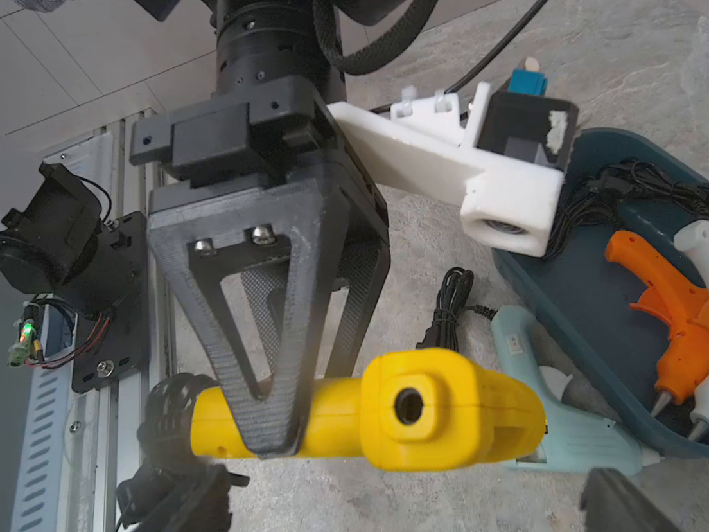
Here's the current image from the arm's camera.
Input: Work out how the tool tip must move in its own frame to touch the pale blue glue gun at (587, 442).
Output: right: 4.9 inches, down: 6.4 inches, forward: 5.8 inches
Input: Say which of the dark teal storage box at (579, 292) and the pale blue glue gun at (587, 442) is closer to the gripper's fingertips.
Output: pale blue glue gun
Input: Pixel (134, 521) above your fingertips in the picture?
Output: no
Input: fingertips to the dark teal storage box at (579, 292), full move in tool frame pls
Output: right: 6.0 inches, down: 4.8 inches, forward: 10.3 inches
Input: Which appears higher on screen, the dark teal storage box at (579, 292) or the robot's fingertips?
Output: the dark teal storage box at (579, 292)
